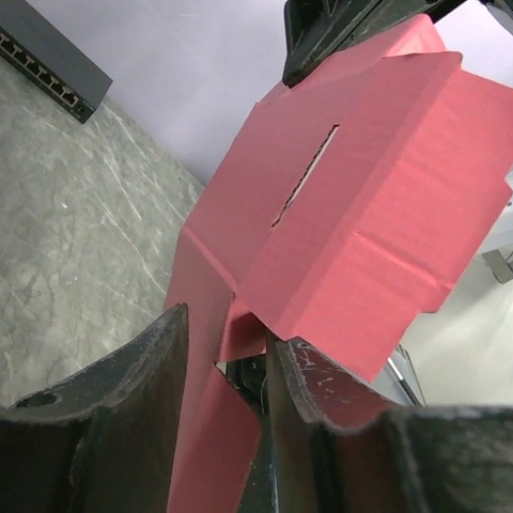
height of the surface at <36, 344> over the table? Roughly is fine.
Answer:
Its height is 0 millimetres.
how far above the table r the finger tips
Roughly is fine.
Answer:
The drop is 185 millimetres.
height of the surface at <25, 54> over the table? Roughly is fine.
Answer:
Its height is 17 millimetres.
